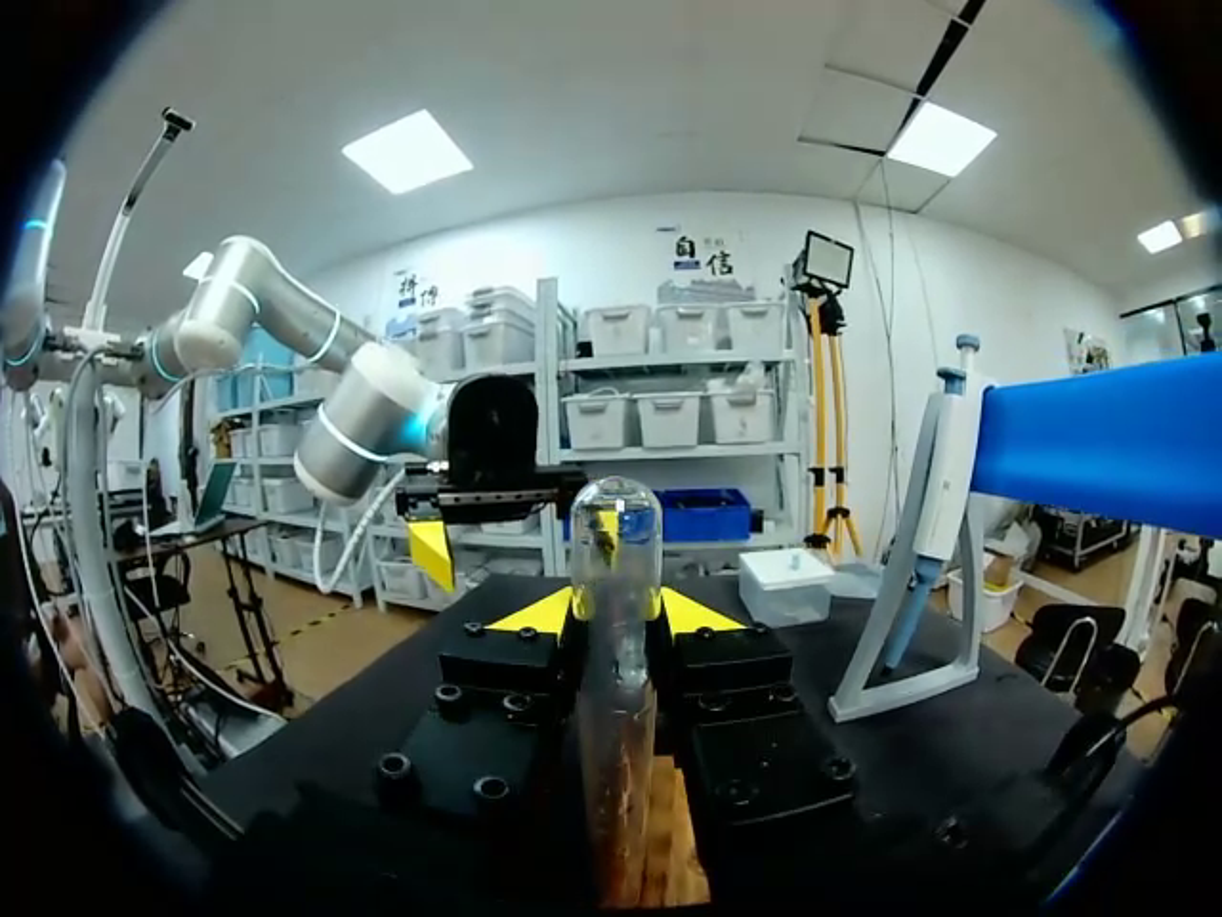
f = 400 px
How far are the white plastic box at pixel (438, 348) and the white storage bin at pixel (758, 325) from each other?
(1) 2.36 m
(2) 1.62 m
2

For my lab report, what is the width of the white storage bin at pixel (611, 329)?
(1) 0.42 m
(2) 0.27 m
2

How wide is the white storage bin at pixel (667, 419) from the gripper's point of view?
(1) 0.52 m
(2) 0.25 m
2

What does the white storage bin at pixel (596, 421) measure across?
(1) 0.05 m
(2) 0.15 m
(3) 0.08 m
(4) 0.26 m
4

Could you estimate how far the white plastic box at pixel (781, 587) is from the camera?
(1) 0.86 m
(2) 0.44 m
2

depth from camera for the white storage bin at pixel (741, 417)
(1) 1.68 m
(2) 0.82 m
1

